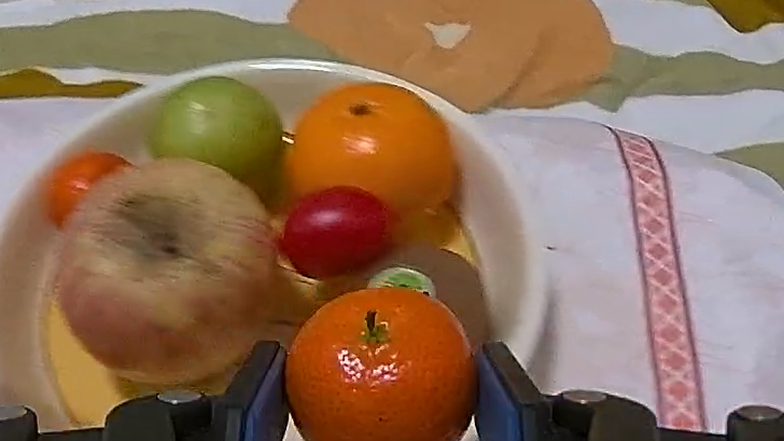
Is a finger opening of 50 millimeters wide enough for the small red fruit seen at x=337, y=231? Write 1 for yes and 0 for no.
1
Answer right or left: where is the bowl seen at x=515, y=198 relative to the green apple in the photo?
right
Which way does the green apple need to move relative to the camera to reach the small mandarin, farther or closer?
closer
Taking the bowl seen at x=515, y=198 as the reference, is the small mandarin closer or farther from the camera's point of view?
closer
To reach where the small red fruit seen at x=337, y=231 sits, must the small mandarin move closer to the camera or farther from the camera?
farther
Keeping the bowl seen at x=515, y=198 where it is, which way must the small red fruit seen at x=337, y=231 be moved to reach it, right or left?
right
